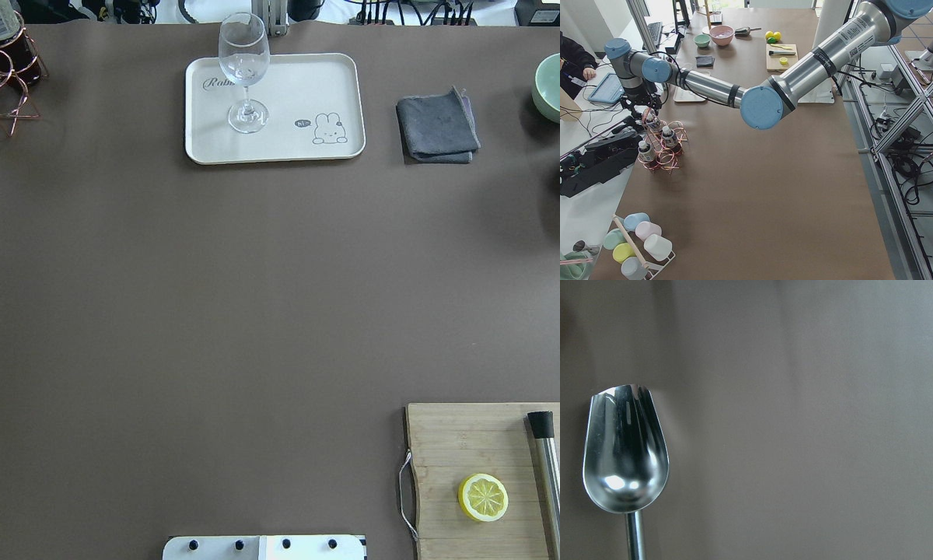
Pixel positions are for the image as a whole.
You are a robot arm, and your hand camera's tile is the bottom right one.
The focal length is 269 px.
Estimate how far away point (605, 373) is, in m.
0.330
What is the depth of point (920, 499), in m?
0.342
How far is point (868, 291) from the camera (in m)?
0.327
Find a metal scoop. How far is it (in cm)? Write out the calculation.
Pixel: (625, 460)
Endpoints: (583, 472), (668, 472)
Size in the image = 668 - 583 = 85 px
True size ~ 9.3 cm
Distance = focal length * true size / size in the image = 269 * 9.3 / 85 = 29.4 cm
